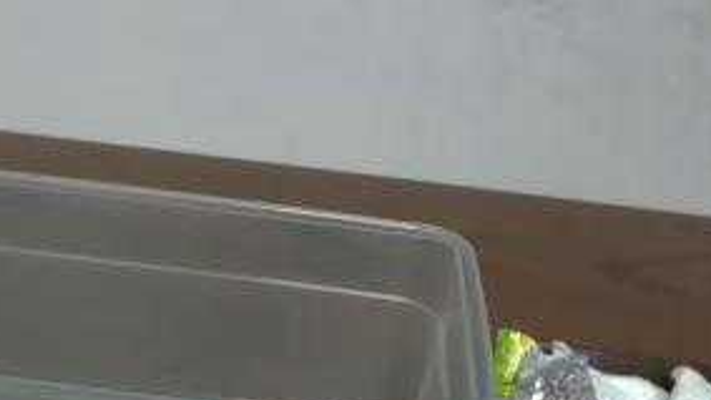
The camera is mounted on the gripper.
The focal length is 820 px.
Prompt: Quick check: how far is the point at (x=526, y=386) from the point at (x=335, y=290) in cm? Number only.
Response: 8.8

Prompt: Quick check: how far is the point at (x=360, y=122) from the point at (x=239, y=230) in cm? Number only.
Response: 29.2

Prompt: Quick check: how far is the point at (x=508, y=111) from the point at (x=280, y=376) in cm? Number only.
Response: 31.5

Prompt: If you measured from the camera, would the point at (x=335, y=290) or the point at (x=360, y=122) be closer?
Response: point at (x=335, y=290)

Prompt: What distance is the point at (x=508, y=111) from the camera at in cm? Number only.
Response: 60.3

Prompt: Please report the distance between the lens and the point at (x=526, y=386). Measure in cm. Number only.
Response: 33.1

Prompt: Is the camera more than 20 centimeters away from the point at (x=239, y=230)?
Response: Yes

